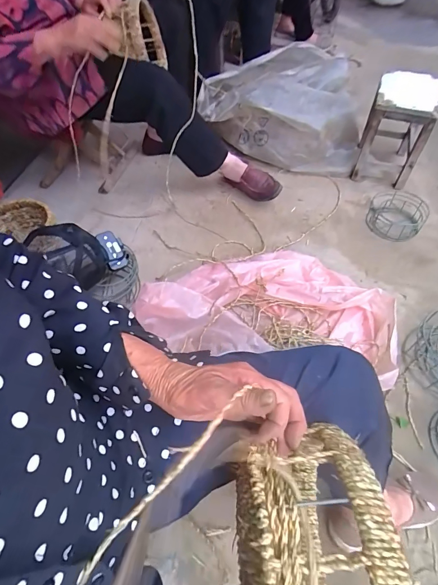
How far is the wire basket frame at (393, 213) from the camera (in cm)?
117.4
